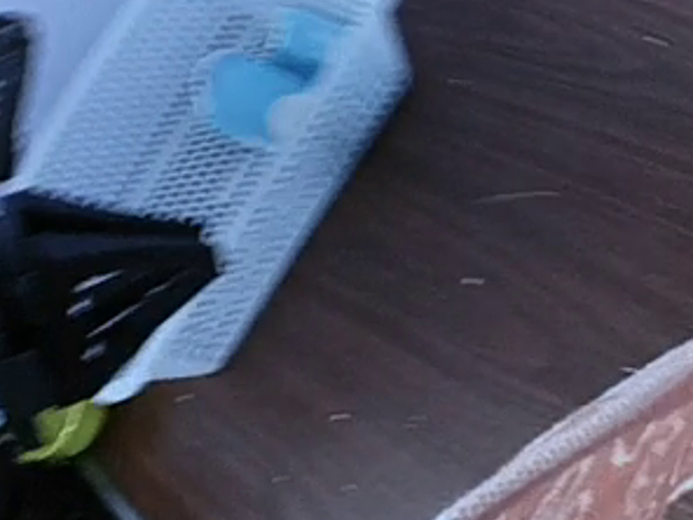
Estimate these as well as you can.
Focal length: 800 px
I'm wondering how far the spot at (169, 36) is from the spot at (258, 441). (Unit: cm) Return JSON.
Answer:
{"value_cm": 35.8}
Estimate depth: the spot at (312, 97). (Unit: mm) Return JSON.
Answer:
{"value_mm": 513}
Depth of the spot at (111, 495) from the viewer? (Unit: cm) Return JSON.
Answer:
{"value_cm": 61.1}
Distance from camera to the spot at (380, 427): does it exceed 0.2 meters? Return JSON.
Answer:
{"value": true}
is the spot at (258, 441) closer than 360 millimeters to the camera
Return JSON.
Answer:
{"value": false}
